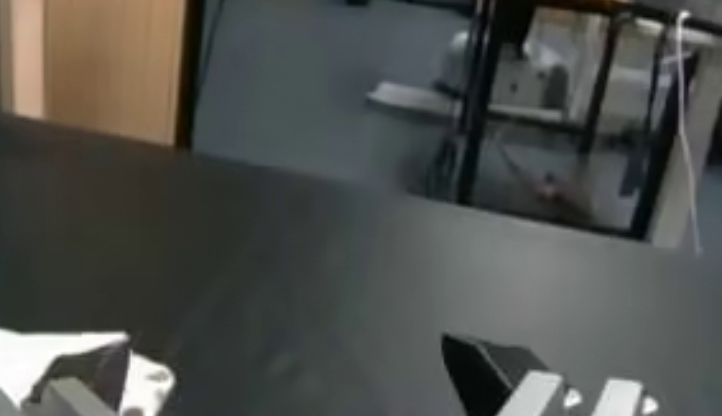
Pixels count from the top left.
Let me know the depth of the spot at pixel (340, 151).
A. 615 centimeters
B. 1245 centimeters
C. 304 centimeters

C

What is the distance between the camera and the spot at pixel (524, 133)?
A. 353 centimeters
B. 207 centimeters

A

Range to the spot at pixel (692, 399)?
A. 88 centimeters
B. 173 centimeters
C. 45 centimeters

C

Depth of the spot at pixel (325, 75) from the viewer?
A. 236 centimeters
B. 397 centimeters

B

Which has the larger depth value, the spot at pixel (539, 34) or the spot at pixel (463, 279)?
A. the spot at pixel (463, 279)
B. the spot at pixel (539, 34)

B

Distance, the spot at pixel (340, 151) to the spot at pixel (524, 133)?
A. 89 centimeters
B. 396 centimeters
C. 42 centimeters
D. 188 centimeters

A

